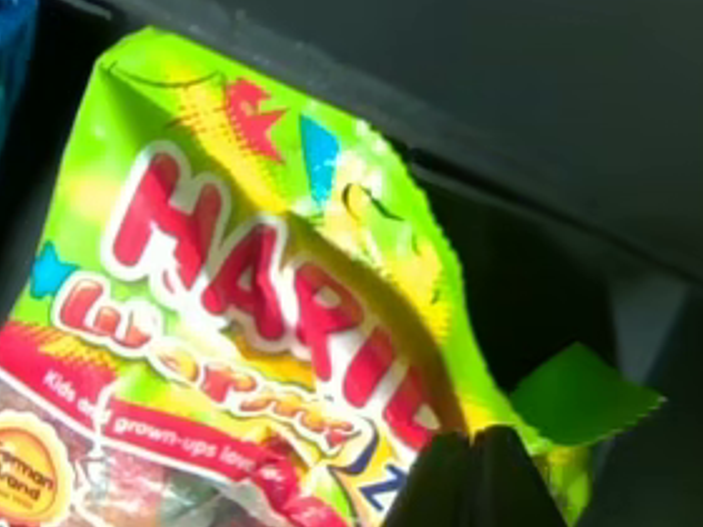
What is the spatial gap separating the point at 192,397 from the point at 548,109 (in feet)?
0.301

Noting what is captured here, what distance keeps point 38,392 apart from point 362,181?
0.073 metres

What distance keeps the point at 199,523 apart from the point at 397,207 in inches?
2.86

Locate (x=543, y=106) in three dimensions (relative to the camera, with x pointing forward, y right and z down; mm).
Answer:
(103, 25, -20)

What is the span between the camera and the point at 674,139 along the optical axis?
0.106 m

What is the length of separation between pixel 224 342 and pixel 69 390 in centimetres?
3.1

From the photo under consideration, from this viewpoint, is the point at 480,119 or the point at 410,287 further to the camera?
the point at 410,287

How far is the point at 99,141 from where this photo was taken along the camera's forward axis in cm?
15.1

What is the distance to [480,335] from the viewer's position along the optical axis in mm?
179

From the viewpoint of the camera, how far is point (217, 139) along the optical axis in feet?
0.504

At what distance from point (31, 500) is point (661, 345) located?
5.23 inches

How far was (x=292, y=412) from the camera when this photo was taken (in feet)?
0.527

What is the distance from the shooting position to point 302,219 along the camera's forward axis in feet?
0.514

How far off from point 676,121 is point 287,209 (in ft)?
0.250

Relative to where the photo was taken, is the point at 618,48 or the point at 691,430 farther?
the point at 691,430

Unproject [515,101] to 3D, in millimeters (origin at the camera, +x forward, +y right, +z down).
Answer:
(103, 21, -21)

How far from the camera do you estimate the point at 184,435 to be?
0.163 meters

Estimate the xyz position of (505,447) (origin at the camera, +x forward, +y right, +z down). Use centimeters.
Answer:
(8.5, 1.6, 1.9)

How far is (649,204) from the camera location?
0.338ft

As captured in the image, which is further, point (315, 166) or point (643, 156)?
point (315, 166)

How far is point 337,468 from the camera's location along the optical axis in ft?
0.532
